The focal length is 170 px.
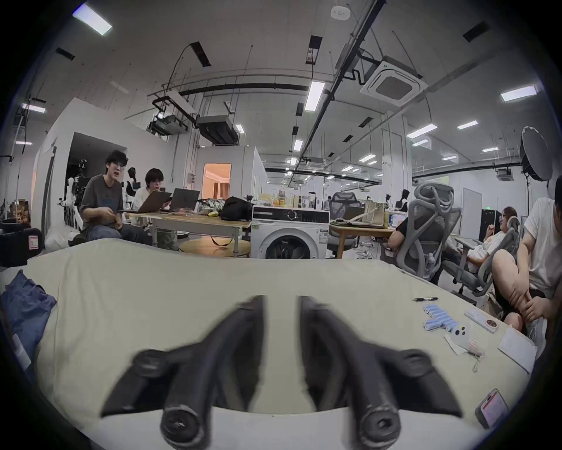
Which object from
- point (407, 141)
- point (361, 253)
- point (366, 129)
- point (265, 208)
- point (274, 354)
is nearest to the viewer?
point (274, 354)

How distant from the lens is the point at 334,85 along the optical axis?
269.4 cm

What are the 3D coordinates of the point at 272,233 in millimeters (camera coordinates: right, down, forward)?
(-63, 58, 1222)

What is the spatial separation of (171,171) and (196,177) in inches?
40.89

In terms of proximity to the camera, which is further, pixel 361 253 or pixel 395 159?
pixel 395 159

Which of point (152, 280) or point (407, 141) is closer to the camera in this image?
point (152, 280)

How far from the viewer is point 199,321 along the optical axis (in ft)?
1.071

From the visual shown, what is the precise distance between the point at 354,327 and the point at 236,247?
1.088 metres

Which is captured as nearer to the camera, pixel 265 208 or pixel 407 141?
pixel 265 208

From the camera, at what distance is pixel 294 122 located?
264.21 inches

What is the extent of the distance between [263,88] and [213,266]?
21.010 feet

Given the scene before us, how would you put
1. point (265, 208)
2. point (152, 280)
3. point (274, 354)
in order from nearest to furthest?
1. point (274, 354)
2. point (152, 280)
3. point (265, 208)

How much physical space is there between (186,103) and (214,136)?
1.843m

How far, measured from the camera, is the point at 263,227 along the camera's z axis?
1.211m

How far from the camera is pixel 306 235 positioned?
48.51 inches

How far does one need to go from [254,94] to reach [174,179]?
432.4 cm

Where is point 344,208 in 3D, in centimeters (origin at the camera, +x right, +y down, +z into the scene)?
(93.2, -24.3, 233.9)

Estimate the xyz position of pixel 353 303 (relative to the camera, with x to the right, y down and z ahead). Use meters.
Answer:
(0.227, 0.247, 0.455)

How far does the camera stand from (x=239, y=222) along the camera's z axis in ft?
3.582

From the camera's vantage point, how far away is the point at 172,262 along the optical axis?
2.180ft

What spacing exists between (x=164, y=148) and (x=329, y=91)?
5.548 meters

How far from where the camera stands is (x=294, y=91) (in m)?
4.770

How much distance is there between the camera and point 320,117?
4248mm
